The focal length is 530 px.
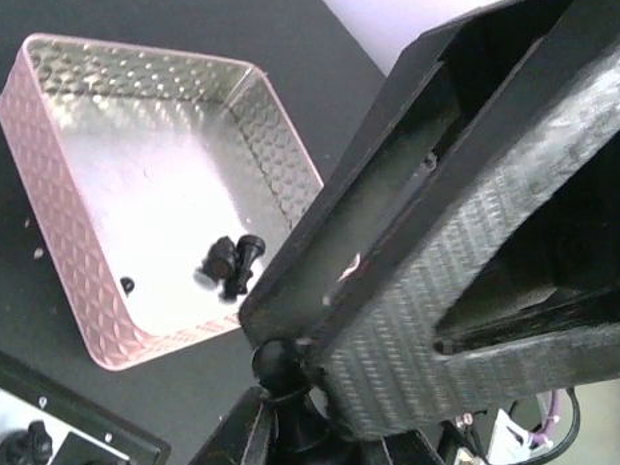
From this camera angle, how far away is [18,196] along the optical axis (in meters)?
0.271

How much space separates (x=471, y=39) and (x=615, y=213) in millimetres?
45

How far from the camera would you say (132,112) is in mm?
348

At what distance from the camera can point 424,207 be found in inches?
2.74

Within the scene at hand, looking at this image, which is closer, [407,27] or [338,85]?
[338,85]

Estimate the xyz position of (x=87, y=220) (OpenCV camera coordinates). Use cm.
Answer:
(-10.0, -0.5, 23.6)

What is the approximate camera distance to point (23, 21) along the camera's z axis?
1.079ft

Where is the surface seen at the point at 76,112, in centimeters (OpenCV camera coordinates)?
(-14.2, -7.3, 31.8)

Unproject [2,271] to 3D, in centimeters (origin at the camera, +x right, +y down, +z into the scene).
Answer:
(-14.6, 1.8, 24.8)

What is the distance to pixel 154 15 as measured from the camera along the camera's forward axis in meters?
0.416

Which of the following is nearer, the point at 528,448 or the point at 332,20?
the point at 528,448

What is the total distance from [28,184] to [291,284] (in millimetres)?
234

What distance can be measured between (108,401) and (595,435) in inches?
20.43

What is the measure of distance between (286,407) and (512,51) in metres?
0.080

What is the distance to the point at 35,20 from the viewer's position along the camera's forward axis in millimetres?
335

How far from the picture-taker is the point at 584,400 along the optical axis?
574 mm

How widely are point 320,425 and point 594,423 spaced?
1.977 ft

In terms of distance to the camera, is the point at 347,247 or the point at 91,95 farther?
the point at 91,95

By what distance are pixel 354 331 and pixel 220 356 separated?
0.252 m

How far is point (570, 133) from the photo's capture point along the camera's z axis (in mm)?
65

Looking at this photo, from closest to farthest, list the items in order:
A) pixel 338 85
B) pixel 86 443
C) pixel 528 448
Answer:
pixel 86 443, pixel 528 448, pixel 338 85

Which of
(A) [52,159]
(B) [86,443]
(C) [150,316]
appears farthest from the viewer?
(C) [150,316]

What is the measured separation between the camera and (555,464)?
472 millimetres
